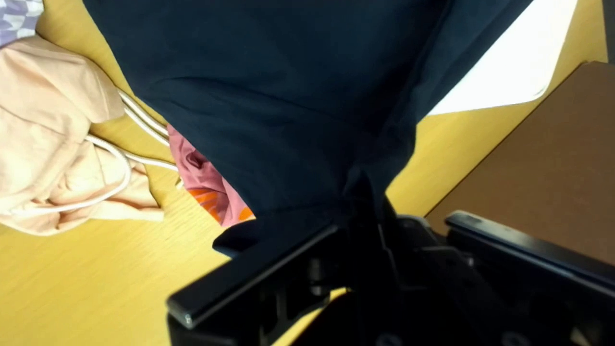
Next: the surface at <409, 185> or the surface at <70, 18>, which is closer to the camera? The surface at <70, 18>.
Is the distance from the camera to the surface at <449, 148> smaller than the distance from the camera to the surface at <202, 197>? No.
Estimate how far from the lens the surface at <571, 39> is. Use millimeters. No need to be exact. Around 439 millimetres.
